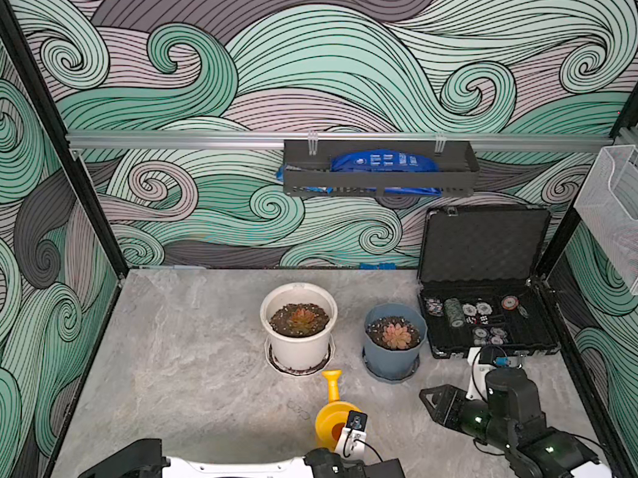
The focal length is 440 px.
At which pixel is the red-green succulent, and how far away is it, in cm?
(300, 320), 98.0 cm
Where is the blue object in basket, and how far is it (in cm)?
(374, 161), 94.3 cm
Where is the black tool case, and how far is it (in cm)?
(477, 291), 113.8 cm
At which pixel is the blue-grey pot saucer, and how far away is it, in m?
(415, 368), 1.024 m
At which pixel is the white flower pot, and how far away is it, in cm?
(299, 319), 98.0 cm
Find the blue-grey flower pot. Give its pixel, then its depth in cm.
(388, 365), 98.2 cm
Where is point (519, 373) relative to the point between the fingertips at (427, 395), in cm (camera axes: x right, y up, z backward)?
8.7, 6.7, 18.0
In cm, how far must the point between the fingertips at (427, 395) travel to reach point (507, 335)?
37.6
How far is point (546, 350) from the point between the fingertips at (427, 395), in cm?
39.8
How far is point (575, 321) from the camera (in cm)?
114.3
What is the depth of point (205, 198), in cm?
110.7
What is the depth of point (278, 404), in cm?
96.7
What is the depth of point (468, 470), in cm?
87.8
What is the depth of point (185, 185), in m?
1.076
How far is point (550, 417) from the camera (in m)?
0.955
